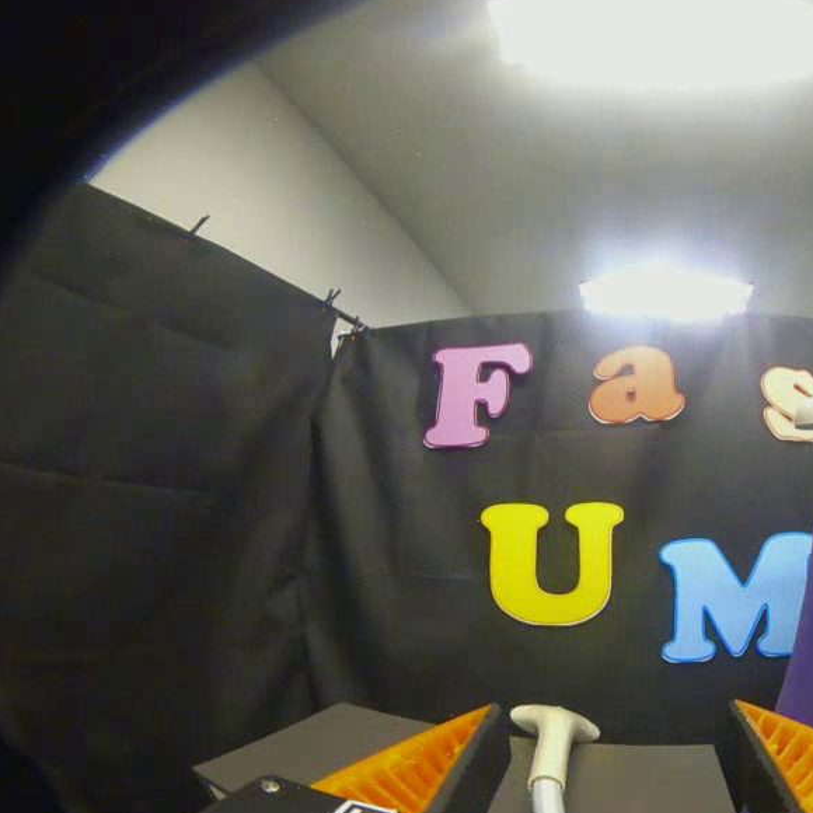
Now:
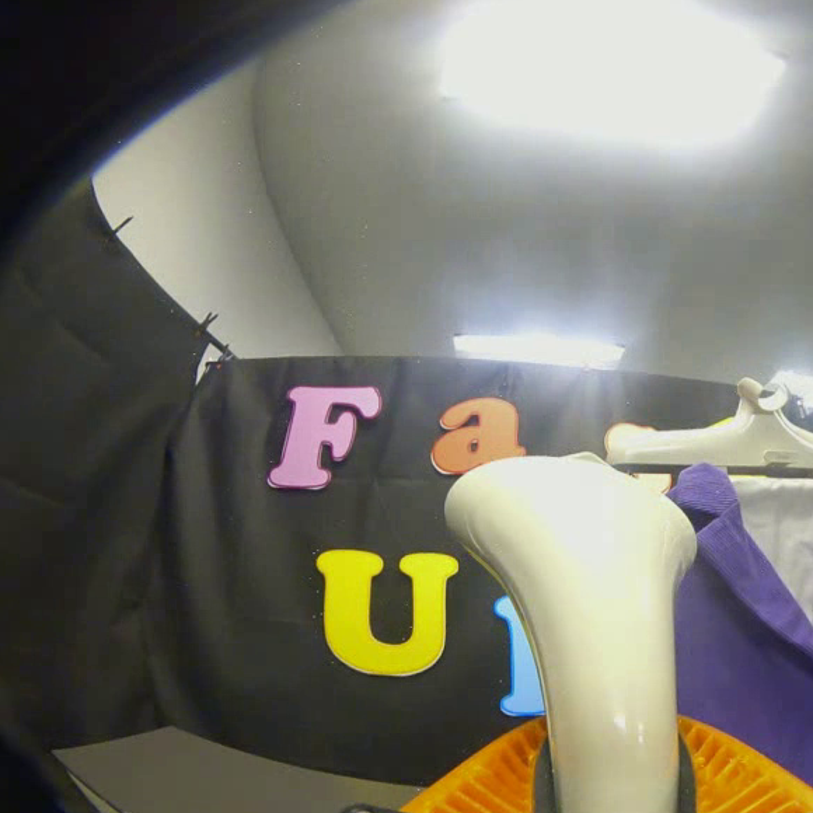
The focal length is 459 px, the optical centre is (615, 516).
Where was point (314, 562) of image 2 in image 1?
[478, 518]
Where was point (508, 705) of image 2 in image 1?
[669, 652]
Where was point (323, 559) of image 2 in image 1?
[487, 515]
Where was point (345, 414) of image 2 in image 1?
[496, 371]
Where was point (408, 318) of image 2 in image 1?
[538, 276]
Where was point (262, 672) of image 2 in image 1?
[425, 628]
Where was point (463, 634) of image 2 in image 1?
[628, 581]
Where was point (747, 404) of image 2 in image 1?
out of view
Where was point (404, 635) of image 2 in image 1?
[570, 585]
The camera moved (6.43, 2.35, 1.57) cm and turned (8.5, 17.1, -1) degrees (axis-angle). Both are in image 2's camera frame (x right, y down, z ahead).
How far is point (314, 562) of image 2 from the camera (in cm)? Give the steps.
Same point in image 1: (478, 518)
Lens distortion: too large to triangulate
Estimated depth ≈ 81.4 cm
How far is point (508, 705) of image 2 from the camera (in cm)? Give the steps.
Same point in image 1: (669, 652)
Lens distortion: too large to triangulate
Estimated depth ≈ 84.9 cm
